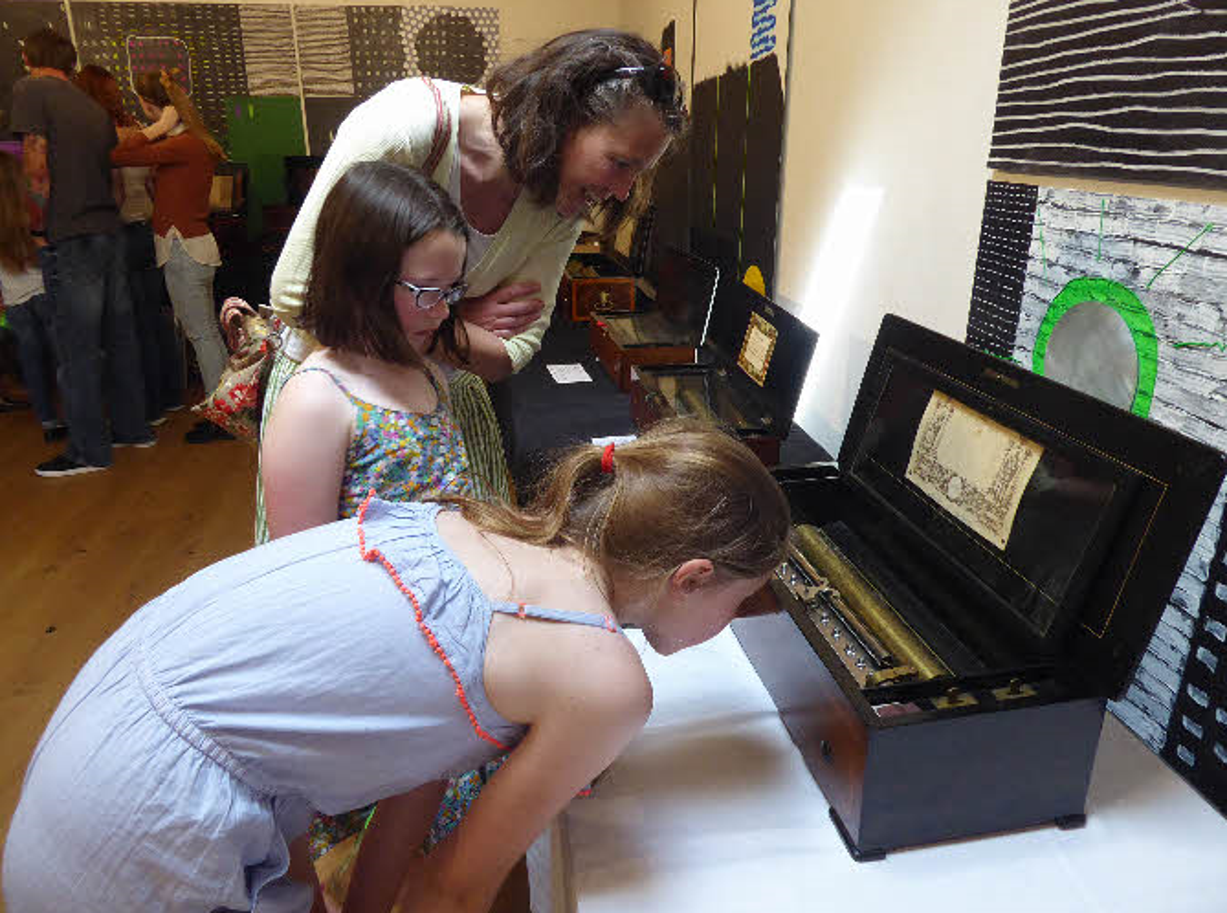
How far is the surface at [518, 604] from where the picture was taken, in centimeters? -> 121.6 cm
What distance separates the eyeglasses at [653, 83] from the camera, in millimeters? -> 1554 mm
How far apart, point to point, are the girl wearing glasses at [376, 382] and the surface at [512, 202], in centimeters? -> 36.9 cm
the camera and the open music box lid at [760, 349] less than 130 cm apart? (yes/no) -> no
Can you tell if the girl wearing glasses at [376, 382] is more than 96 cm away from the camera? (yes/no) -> yes
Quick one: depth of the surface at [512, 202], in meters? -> 1.715 m
